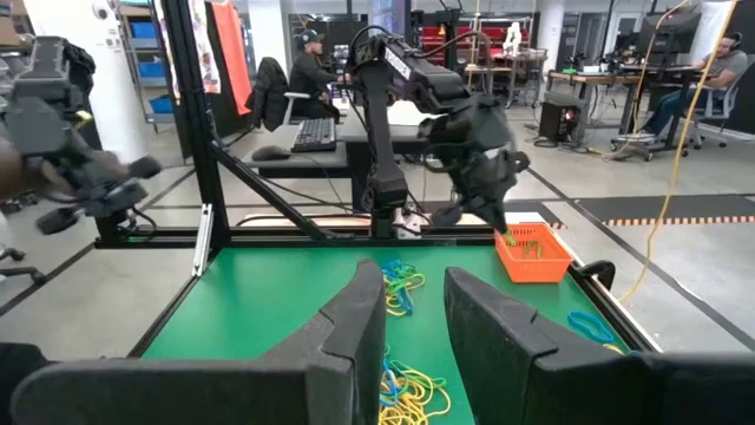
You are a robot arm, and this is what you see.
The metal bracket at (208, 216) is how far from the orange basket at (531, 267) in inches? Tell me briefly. Straight-line distance, the orange basket at (531, 267) to the metal bracket at (208, 216): 25.0 inches.
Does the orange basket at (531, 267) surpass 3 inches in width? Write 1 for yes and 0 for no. 1
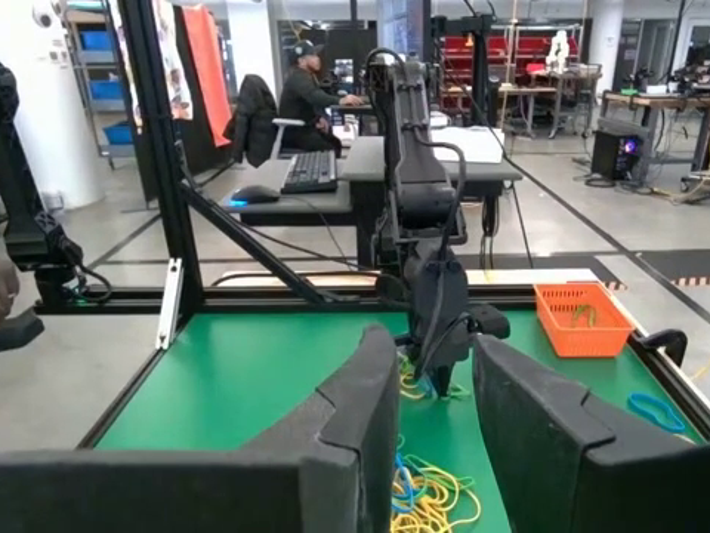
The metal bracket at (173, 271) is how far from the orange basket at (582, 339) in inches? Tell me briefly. Straight-line distance, the orange basket at (582, 339) to the metal bracket at (173, 271): 25.3 inches.
